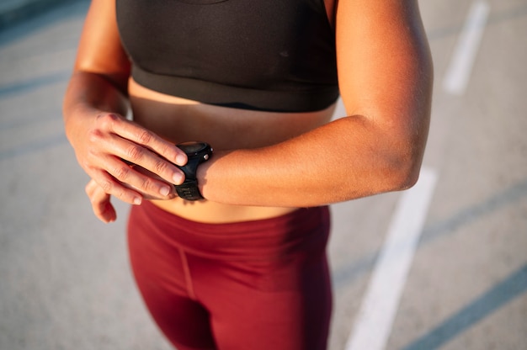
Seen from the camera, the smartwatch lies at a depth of 76 cm.
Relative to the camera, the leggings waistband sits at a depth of 88 cm.
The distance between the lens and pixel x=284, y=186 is 74 cm.
